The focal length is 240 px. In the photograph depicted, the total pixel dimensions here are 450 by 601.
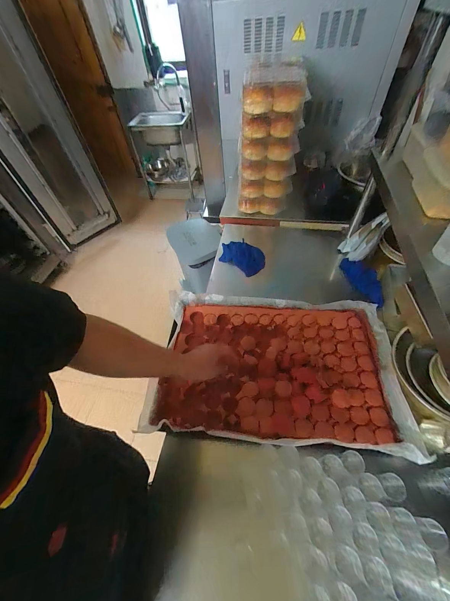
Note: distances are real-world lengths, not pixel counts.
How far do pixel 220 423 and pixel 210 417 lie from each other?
0.029 metres

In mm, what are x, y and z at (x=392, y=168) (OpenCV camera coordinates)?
(524, -413, 762)

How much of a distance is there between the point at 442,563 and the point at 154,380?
651 mm

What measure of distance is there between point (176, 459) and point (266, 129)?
1.032 metres

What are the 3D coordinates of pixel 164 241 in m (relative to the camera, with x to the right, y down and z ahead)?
(-0.527, -0.513, 2.137)

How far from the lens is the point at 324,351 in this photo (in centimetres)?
67.8

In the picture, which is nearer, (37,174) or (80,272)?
(37,174)

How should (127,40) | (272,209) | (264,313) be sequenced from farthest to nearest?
(127,40), (272,209), (264,313)

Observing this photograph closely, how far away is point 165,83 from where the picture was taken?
6.565 feet

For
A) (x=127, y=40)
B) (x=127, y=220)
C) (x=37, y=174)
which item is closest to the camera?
(x=37, y=174)

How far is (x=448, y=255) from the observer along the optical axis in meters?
0.469

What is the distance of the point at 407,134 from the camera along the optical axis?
2.266 ft

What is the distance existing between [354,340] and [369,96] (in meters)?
1.148

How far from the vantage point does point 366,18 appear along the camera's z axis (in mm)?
954

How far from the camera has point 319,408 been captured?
596 millimetres

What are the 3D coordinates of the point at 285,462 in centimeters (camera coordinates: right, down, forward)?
(13.0, 34.9, 52.7)

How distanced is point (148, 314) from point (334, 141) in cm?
179.9

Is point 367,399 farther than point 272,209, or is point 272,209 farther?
point 272,209

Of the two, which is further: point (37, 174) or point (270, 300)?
point (37, 174)

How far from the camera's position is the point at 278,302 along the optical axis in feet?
2.554

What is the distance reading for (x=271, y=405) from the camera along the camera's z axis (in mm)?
607

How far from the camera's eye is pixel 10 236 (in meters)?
1.735

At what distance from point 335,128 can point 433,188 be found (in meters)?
0.821
